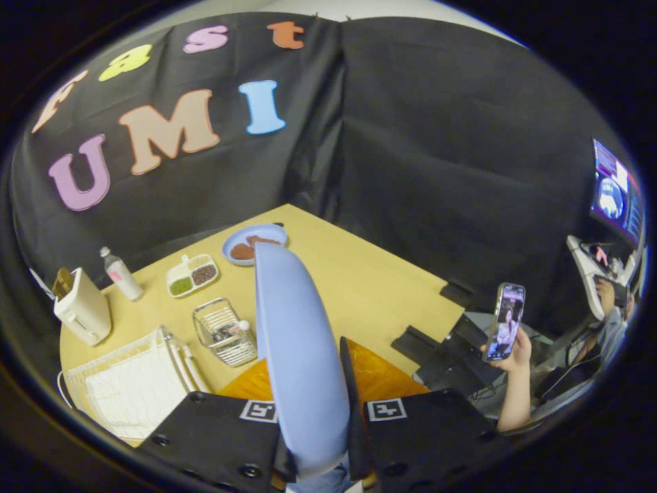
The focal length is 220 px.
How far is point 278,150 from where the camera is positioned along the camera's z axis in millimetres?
911

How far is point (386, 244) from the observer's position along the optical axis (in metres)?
1.19

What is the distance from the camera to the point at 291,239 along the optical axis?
0.74 metres

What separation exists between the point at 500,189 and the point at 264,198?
1.01 metres

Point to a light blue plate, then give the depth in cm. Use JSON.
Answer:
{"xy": [299, 349], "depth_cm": 7.8}

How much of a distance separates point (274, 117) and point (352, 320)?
0.95 meters

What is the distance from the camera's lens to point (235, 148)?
0.79m

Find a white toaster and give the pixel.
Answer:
[83, 309]

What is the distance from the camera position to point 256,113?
74.7cm

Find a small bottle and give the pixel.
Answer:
(121, 274)

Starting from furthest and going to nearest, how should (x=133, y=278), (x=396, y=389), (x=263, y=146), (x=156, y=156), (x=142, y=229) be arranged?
(x=263, y=146), (x=142, y=229), (x=156, y=156), (x=133, y=278), (x=396, y=389)

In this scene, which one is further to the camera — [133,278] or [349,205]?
[349,205]

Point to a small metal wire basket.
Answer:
(224, 332)

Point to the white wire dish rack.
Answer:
(131, 383)

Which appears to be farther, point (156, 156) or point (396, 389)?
point (156, 156)

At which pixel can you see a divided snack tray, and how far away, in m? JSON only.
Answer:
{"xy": [192, 275], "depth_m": 0.567}

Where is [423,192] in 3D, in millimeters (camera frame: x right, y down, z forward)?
(415, -271, 889)

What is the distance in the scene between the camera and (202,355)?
356 millimetres

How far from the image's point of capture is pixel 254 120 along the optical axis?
2.496ft

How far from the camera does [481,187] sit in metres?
0.68

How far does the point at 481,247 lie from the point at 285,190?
3.098ft

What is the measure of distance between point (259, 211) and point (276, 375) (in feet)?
3.38

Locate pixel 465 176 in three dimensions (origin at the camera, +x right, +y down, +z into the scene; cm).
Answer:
(53.0, -31.8, 71.3)
